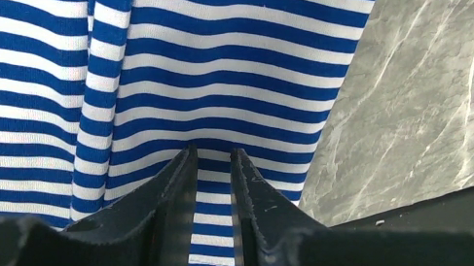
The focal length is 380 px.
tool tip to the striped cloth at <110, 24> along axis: 11 mm
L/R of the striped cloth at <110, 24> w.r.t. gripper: left
